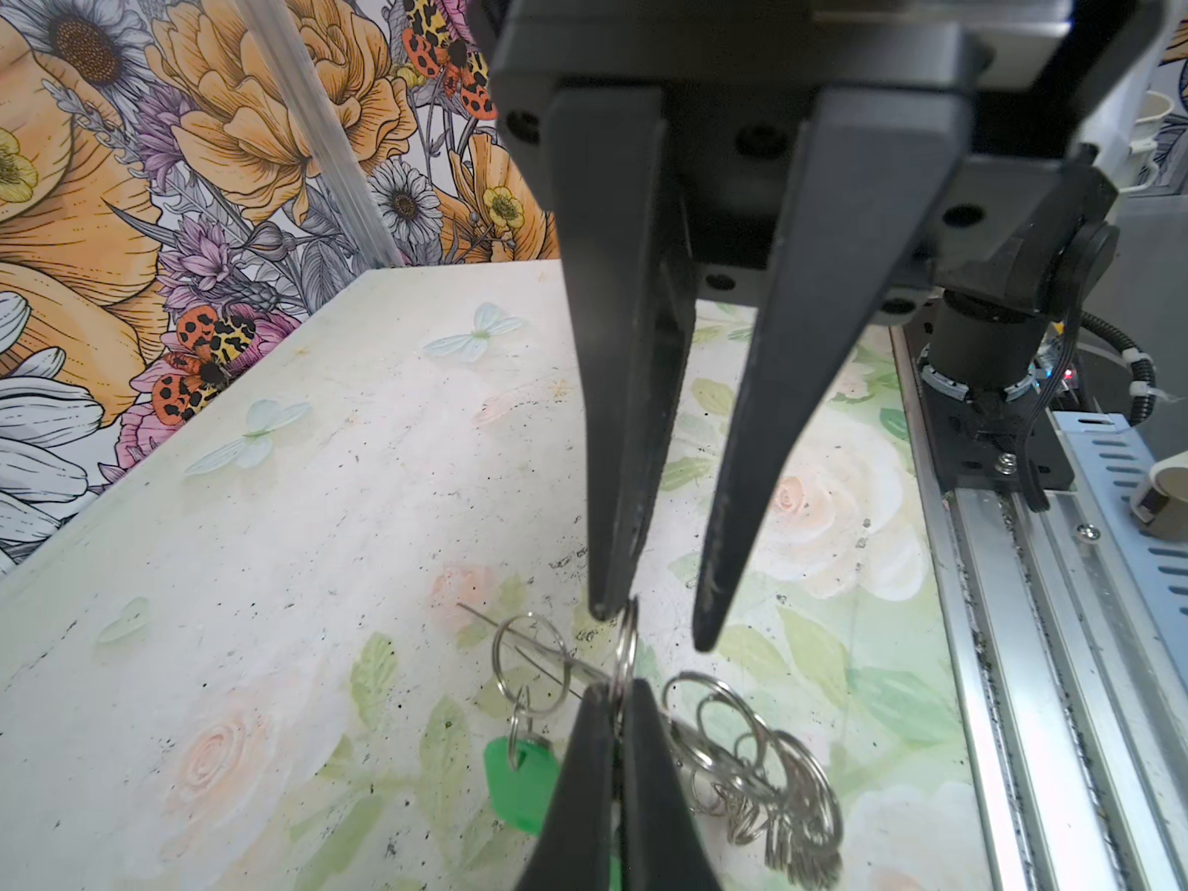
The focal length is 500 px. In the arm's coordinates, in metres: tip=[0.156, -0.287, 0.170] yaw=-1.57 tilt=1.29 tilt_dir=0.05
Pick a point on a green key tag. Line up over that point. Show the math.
Green key tag: at (520, 790)
Where the gripper would land: (691, 874)
Error right in the image ≈ -0.081 m
Error up in the image ≈ 0.032 m
Image right, in the arm's axes = (cos(yaw), sin(yaw)) = (cos(-1.57), sin(-1.57)) = (0.001, -1.000)
Image up, in the arm's axes = (-sin(yaw), cos(yaw)) = (1.000, 0.001)
Move = error right × image right + error up × image up = -0.081 × (0.001, -1.000) + 0.032 × (1.000, 0.001) = (0.032, 0.081) m
Goal = tip + move = (0.156, -0.287) + (0.032, 0.081) = (0.188, -0.206) m
Length of the move = √(0.032² + 0.081²) = 0.087 m
Already lined up (within 0.02 m)? 0.087 ≥ 0.02, so no
